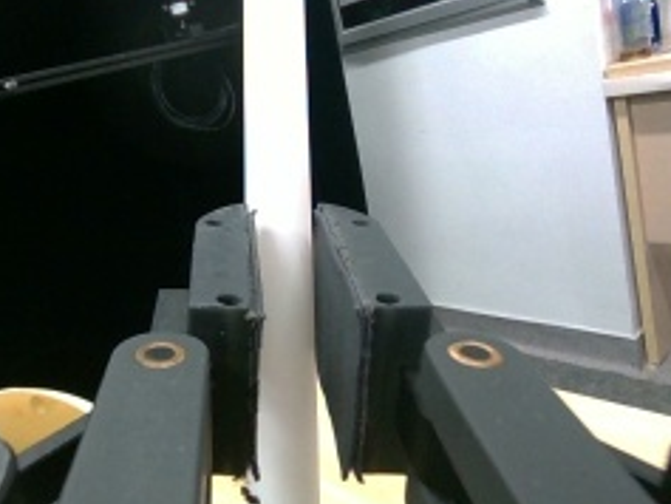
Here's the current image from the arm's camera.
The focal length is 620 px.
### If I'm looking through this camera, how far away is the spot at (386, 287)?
The depth is 8.1 centimetres.

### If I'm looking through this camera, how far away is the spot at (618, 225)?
The depth is 155.6 centimetres.

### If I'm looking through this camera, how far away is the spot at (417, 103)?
The depth is 177.0 centimetres.

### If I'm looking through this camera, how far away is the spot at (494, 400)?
The depth is 6.6 centimetres.

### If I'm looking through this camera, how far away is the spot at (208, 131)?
The depth is 165.5 centimetres.

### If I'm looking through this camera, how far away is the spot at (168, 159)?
The depth is 157.8 centimetres.

